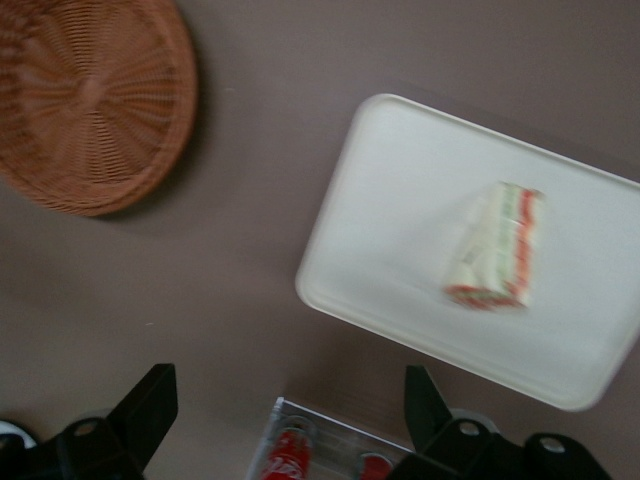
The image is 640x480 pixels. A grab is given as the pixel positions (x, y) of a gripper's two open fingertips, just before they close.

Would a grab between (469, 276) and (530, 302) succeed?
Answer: Yes

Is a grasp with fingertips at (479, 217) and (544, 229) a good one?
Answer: No

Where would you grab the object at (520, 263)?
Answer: [[470, 275], [535, 283]]

